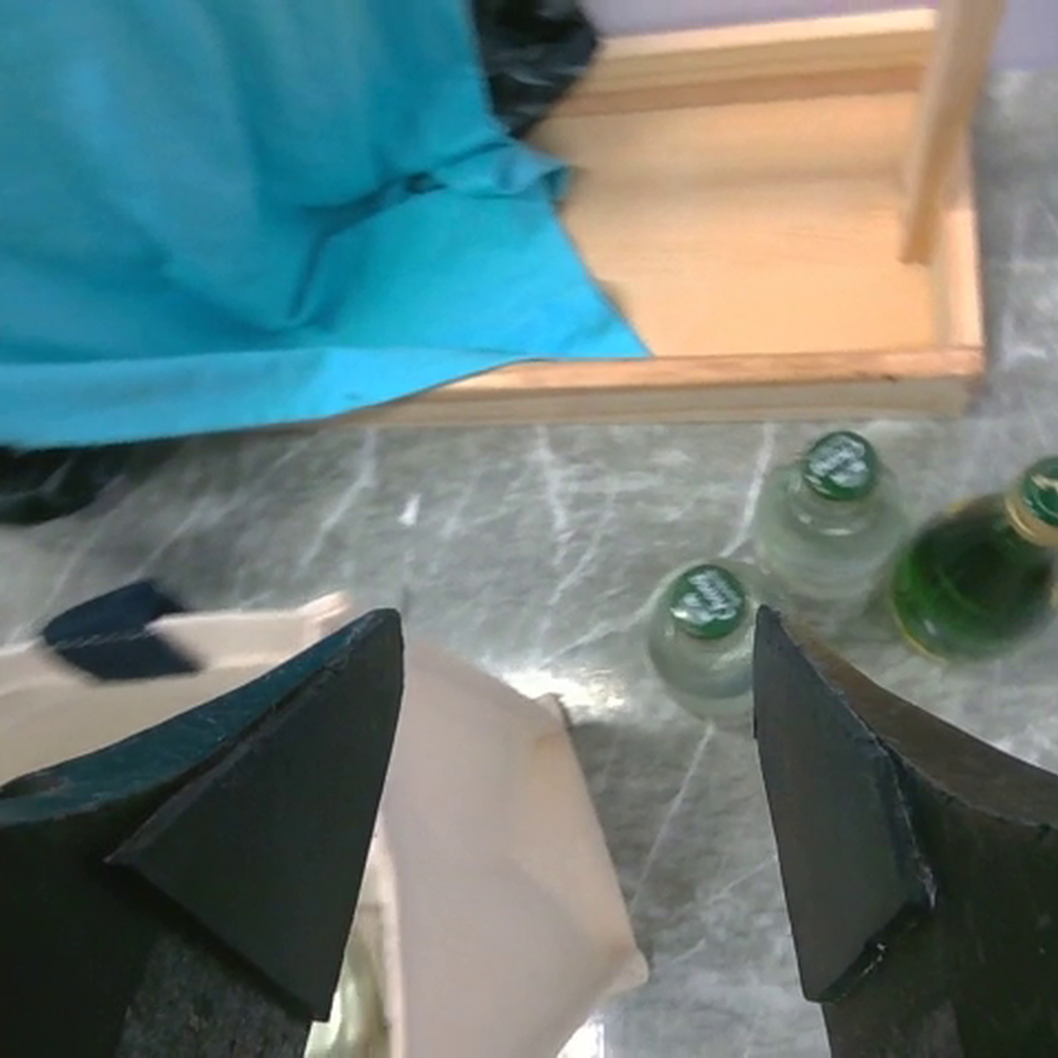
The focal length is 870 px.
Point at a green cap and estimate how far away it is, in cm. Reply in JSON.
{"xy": [838, 463], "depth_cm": 31.0}
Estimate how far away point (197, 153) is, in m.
0.41
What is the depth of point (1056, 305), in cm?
48.7
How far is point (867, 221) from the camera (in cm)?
51.7
